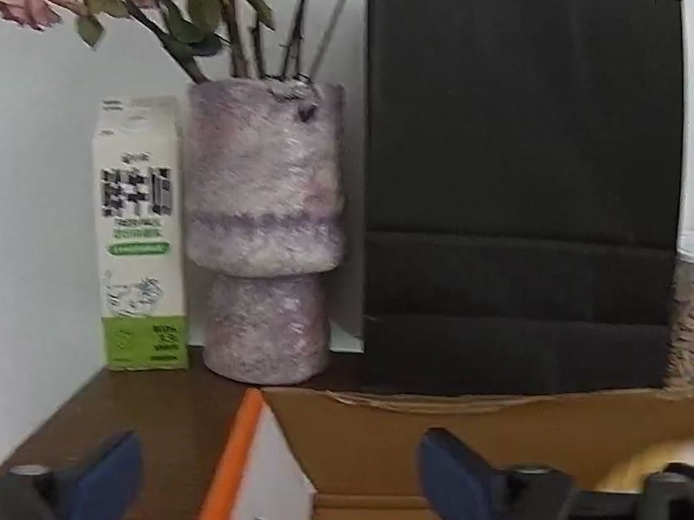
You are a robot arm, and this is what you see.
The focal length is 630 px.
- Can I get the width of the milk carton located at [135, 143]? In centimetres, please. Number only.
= 7.2
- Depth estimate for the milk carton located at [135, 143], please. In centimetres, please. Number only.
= 49.9
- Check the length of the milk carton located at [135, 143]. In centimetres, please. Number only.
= 23.7
